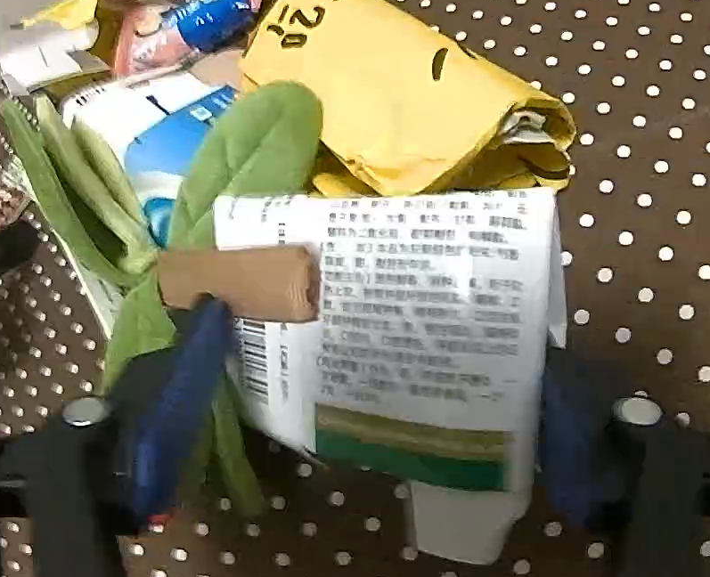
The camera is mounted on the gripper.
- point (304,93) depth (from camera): 12.7 centimeters
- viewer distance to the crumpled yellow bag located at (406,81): 12.1 centimeters
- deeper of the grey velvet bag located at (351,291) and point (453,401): Not in view
